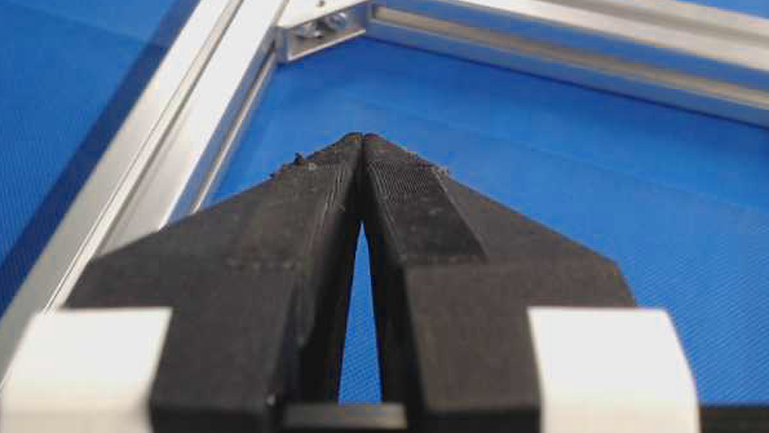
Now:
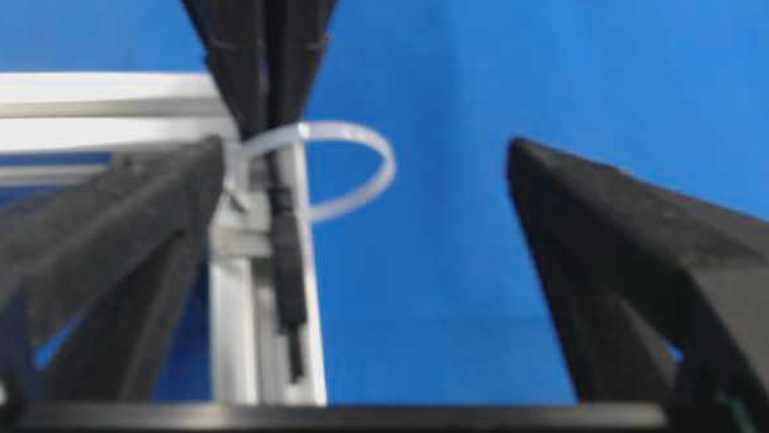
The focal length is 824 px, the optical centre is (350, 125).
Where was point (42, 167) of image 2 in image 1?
[731, 85]
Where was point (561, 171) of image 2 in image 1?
on the gripper
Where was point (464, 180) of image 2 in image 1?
out of view
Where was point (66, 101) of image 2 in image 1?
[765, 36]
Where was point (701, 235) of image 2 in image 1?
on the gripper
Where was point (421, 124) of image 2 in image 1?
out of view
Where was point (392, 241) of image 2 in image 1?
out of view
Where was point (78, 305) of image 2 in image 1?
on the gripper
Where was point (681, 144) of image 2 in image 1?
out of view
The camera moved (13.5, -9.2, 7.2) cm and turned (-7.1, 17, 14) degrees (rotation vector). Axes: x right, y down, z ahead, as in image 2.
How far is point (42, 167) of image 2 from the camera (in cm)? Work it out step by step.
Same point in image 1: (731, 85)
Lens distortion: small
Corrected for the turn = (731, 85) rotated by (7.1, -17, -14) degrees = (438, -68)
Disparity in x = 438 − 42 = 396 px
Pixels from centre = 438 − 350 = 88 px
Depth = (focal length × move right − pixels from centre × move ahead) / disparity = (824 × 13.5 − 88 × 7.2) / 396 = (11124 − 633.6) / 396 = 10490.4 / 396 = 26.5 cm
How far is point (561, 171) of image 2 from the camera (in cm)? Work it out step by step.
Same point in image 1: it moves with the camera, so can't triangulate
Depth by eye ≈ 12.6 cm
